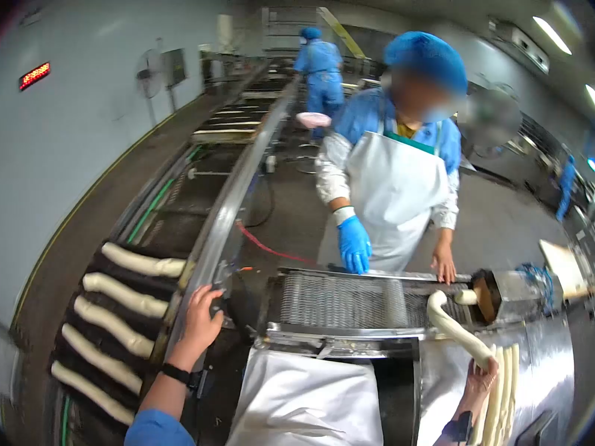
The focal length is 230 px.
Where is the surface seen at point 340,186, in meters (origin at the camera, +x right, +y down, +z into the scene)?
(0.128, -0.108, 0.669)

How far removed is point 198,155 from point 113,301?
37.28 inches

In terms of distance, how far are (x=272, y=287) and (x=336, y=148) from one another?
504mm

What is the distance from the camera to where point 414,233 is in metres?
0.760

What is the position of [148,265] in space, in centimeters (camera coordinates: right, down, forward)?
(-43.1, 11.9, 55.2)

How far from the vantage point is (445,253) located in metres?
0.692

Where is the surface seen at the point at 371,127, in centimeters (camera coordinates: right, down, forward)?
(21.2, -27.5, 59.3)

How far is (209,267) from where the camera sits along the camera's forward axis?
61.8 cm

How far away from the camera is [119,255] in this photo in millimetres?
576

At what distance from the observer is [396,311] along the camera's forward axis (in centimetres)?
59.1

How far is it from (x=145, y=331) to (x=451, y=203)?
102.5 centimetres

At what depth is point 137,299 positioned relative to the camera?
17.82 inches

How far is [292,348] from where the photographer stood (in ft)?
2.091

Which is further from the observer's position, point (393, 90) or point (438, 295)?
point (438, 295)

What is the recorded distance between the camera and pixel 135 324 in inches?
16.00

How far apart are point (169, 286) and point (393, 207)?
0.665 metres

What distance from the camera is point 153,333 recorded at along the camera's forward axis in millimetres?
406

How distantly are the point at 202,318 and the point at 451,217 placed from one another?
847 mm

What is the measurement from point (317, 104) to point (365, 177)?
1937 mm
